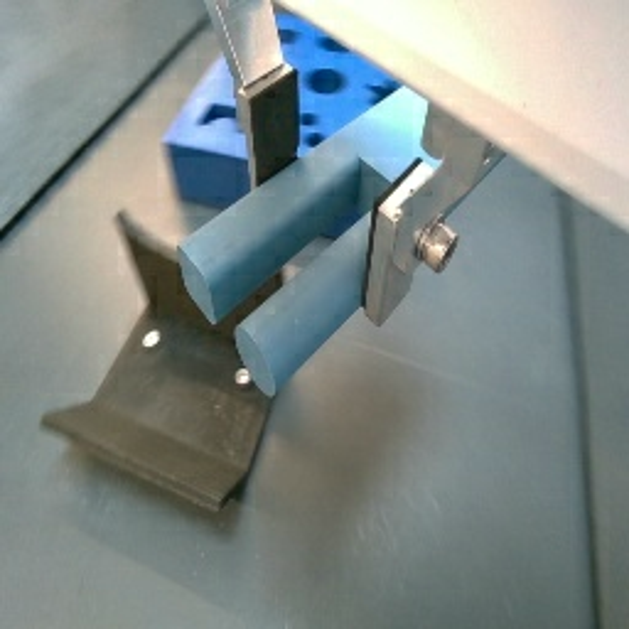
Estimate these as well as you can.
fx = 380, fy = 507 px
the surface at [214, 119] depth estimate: 38 centimeters
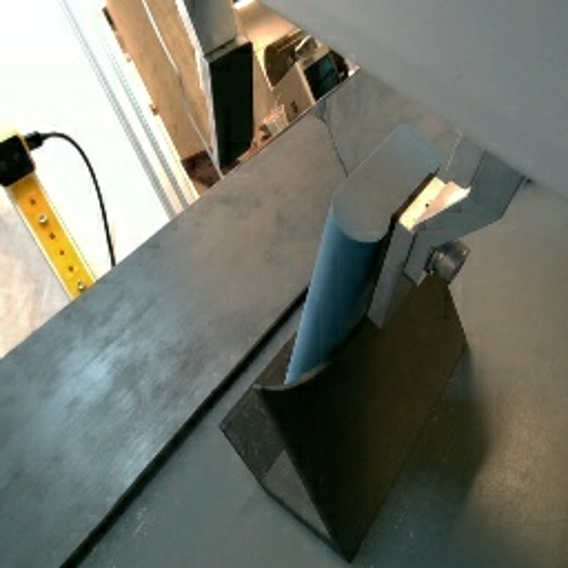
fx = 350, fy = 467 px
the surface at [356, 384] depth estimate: 16 centimeters
